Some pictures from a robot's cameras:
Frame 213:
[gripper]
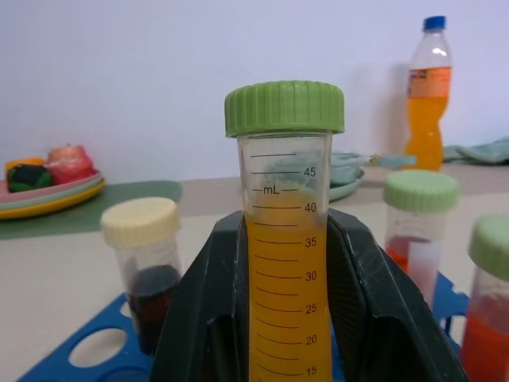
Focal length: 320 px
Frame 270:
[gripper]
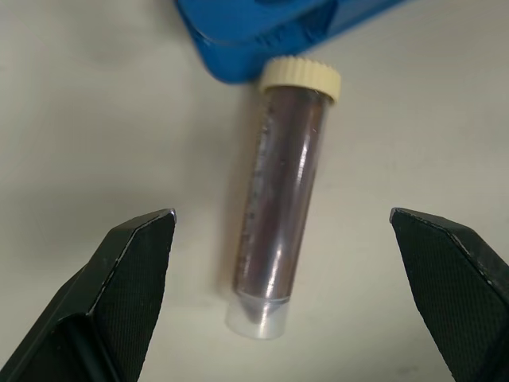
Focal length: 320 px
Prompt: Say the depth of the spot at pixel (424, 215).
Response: Approximately 8.8 cm

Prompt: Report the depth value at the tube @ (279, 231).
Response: Approximately 14.1 cm

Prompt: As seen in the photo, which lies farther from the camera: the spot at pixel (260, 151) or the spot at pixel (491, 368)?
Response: The spot at pixel (260, 151)

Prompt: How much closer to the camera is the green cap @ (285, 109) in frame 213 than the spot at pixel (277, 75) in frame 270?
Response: 6.0 cm

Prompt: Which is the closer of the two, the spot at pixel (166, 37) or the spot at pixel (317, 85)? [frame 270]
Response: The spot at pixel (317, 85)

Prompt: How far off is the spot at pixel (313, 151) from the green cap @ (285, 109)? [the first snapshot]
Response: Approximately 1.4 cm

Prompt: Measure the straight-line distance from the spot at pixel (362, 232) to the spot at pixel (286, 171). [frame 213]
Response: Approximately 2.5 cm

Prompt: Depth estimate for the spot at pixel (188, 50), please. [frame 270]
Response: Approximately 15.9 cm

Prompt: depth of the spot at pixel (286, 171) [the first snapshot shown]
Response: Approximately 8.3 cm

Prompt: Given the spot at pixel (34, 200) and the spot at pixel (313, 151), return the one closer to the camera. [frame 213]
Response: The spot at pixel (313, 151)

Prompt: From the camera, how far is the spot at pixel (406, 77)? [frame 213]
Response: Approximately 56.3 cm

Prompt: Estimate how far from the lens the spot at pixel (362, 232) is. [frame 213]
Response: Approximately 7.8 cm

